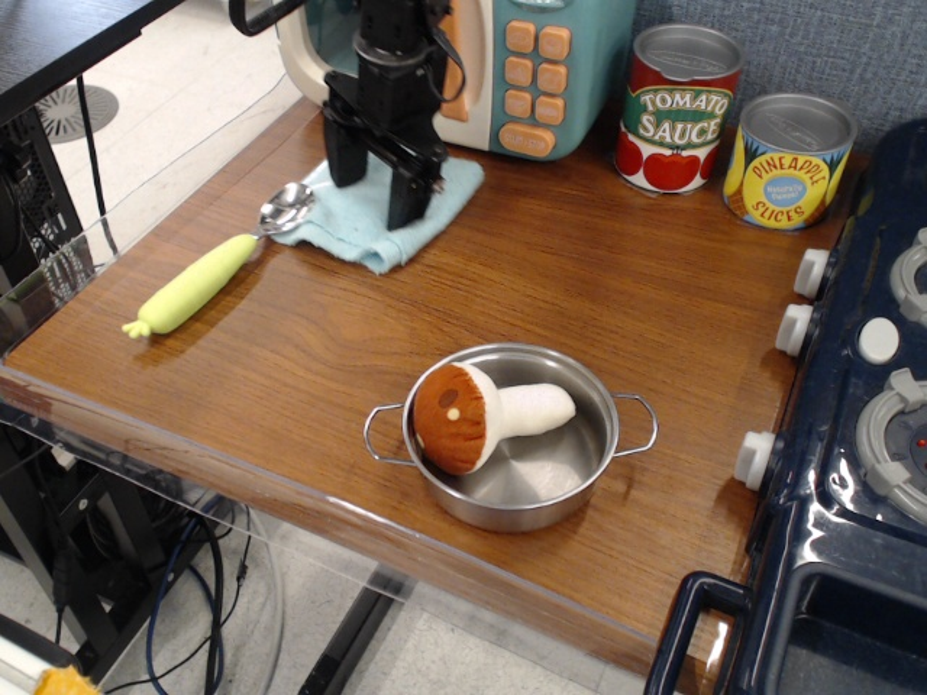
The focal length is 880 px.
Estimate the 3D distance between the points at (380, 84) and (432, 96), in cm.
4.0
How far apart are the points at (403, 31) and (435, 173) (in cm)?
8.2
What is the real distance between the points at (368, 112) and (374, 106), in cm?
0.8
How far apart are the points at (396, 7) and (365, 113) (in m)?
0.074
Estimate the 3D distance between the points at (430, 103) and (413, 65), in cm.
4.5
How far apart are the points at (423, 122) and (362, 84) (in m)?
0.041
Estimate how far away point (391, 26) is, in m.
0.467
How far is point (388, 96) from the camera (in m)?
0.494
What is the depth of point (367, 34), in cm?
47.6
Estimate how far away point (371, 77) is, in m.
0.496
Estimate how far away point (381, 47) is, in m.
0.478
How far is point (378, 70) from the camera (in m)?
0.488
